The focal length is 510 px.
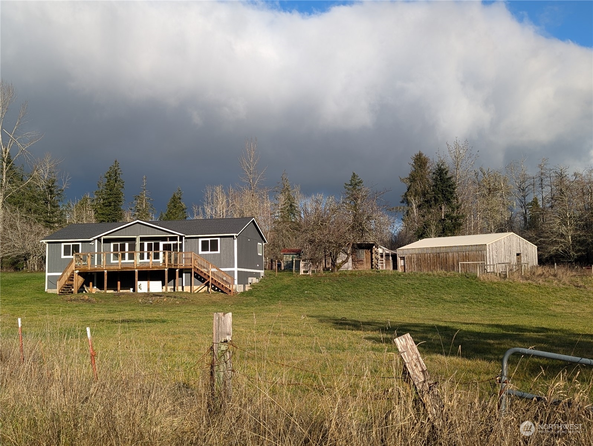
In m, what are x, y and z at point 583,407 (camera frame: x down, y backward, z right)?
(1.65, -4.54, 2.57)

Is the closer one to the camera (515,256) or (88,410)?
(88,410)

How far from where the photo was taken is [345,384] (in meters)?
5.59

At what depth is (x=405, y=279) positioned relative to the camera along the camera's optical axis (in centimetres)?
4072

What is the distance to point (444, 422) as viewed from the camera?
15.0 feet

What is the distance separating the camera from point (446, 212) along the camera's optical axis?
2581 inches

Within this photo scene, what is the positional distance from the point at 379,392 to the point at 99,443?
2.90 metres

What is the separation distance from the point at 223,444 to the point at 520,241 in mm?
50854

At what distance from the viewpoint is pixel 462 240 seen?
159 ft

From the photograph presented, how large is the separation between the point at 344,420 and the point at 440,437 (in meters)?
0.87

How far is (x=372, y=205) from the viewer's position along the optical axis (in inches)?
2008

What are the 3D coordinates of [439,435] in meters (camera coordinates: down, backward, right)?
(1.90, -4.54, 1.28)

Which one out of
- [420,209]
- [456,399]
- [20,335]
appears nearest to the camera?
[456,399]

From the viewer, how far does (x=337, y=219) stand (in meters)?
49.0

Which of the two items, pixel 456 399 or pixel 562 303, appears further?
pixel 562 303

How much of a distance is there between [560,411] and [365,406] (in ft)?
8.19

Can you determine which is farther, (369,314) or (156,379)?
(369,314)

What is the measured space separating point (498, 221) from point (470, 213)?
4192 mm

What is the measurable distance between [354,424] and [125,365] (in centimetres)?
366

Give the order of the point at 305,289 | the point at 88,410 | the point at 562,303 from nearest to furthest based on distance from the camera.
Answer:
1. the point at 88,410
2. the point at 562,303
3. the point at 305,289

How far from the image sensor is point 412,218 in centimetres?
7319

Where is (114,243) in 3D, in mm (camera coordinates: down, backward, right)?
(1625, -39656, -14179)

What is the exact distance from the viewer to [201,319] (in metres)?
21.0
